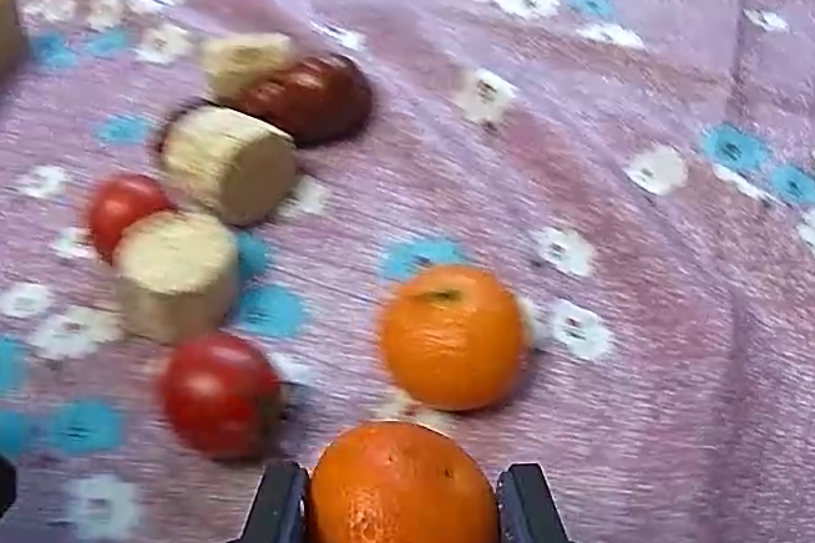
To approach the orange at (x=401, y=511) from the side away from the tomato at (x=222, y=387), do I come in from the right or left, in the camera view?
Right.
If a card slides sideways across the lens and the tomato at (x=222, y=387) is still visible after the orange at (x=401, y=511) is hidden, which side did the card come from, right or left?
Right.
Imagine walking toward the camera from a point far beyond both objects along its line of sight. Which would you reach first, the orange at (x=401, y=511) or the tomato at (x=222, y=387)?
The tomato.
